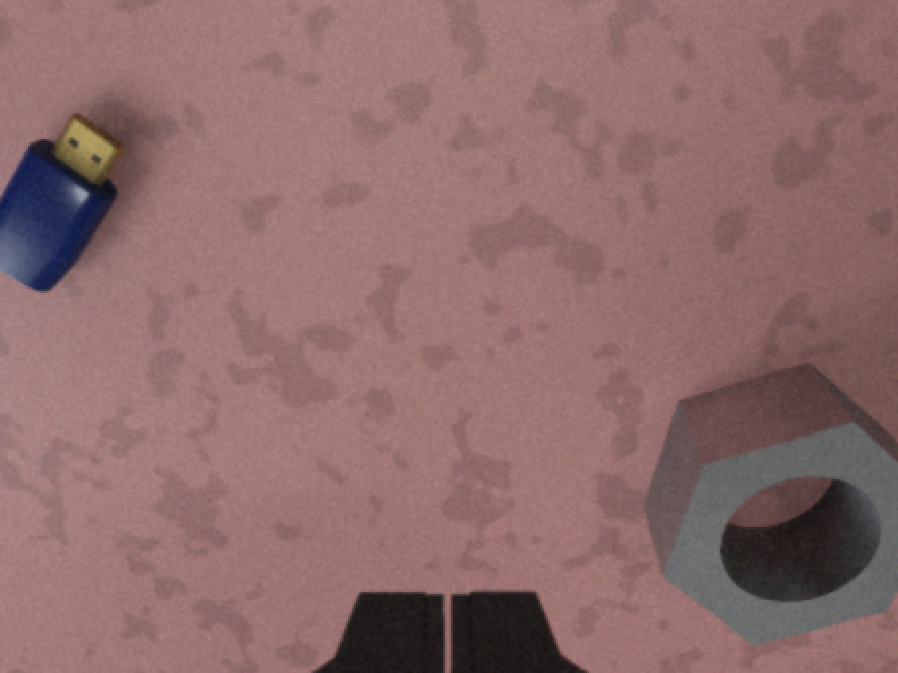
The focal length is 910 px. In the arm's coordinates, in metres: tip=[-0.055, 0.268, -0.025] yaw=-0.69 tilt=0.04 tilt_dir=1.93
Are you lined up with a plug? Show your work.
Plug: pixel (53, 205)
Going straight down, the gripper lands at: (456, 452)
Gap right in the image ~ -0.058 m
Gap up in the image ~ 0.047 m
Image right, in the arm's axes = (cos(yaw), sin(yaw)) = (cos(-0.69), sin(-0.69)) = (0.771, -0.637)
Image up, in the arm's axes = (-sin(yaw), cos(yaw)) = (0.637, 0.771)
Move = gap right * image right + gap up * image up = -0.058 * (0.771, -0.637) + 0.047 * (0.637, 0.771) = (-0.015, 0.073) m
Goal = tip + move = (-0.055, 0.268) + (-0.015, 0.073) = (-0.070, 0.341) m
Length of the move = sqrt((-0.015)**2 + 0.073**2) = 0.075 m
Lined up (within 0.02 m)? 0.075 >= 0.02, so no
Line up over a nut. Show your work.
Nut: pixel (807, 550)
Going straight down, the gripper lands at: (456, 452)
Gap right in the image ~ 0.062 m
Gap up in the image ~ -0.014 m
Image right, in the arm's axes = (cos(yaw), sin(yaw)) = (cos(-0.69), sin(-0.69)) = (0.771, -0.637)
Image up, in the arm's axes = (-sin(yaw), cos(yaw)) = (0.637, 0.771)
Move = gap right * image right + gap up * image up = 0.062 * (0.771, -0.637) + (-0.014) * (0.637, 0.771) = (0.039, -0.050) m
Goal = tip + move = (-0.055, 0.268) + (0.039, -0.050) = (-0.016, 0.218) m
Length of the move = sqrt(0.039**2 + (-0.050)**2) = 0.063 m
Lined up before moving (within 0.02 m)? 0.063 >= 0.02, so no
